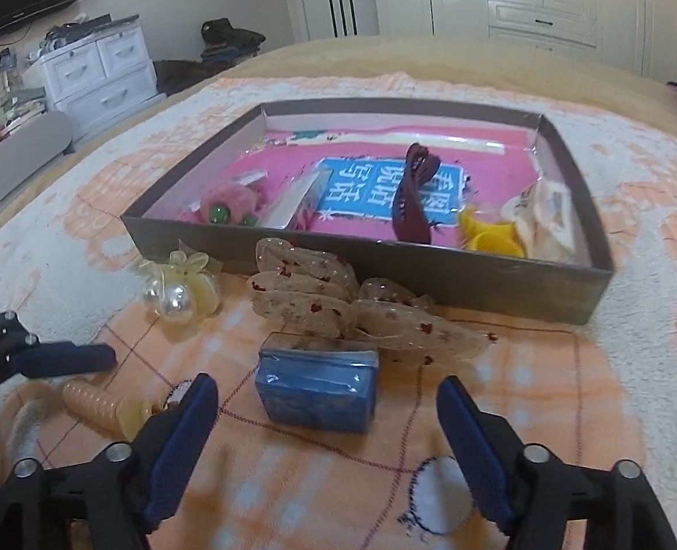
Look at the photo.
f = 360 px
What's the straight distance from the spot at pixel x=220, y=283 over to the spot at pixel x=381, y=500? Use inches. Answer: about 6.0 in
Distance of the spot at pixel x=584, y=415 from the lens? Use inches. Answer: about 4.6 in
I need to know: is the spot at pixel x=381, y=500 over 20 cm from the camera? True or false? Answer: false
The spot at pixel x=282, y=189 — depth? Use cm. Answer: about 27.7 cm
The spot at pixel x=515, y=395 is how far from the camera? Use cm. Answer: about 13.2 cm
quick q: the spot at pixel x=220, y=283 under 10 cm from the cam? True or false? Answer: false
